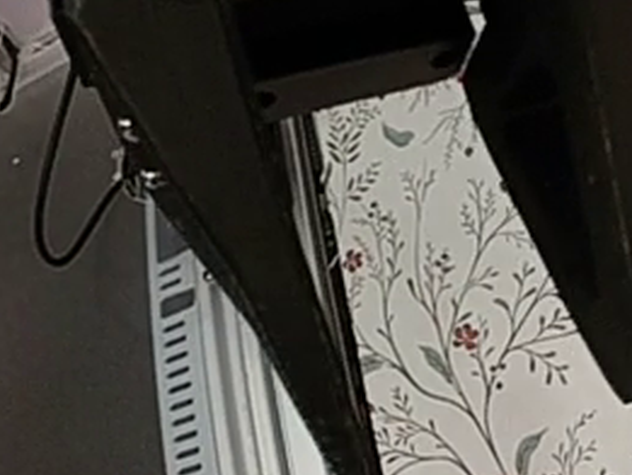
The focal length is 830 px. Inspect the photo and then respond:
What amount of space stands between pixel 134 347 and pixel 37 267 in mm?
135

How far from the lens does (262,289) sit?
110 mm

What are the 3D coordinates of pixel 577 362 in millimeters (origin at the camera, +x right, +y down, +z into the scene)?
(139, 68, 426)

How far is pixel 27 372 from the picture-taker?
60.3 cm

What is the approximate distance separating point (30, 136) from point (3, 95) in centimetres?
7.9

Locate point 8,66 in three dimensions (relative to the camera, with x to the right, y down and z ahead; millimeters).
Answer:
(-309, -160, 772)

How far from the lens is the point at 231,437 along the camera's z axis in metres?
0.50

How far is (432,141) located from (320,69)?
15.16 inches

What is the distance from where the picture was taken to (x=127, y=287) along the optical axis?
59.2cm

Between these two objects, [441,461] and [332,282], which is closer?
[441,461]

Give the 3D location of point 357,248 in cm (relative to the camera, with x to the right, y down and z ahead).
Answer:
(2.6, 0.7, 52.0)

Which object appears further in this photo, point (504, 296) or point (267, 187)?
point (504, 296)

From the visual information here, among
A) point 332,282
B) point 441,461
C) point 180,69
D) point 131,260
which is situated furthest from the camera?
point 131,260

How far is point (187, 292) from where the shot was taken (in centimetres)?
56.5

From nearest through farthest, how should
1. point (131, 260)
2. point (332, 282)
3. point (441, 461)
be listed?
point (441, 461) < point (332, 282) < point (131, 260)

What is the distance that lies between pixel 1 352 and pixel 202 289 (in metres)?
0.19

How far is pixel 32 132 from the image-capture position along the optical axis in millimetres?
727

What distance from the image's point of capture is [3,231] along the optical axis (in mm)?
686

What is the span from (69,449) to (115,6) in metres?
0.51

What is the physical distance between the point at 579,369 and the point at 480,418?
60mm

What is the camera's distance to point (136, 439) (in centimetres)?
53.3

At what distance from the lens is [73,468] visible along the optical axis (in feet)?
1.79

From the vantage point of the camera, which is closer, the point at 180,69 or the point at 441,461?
the point at 180,69
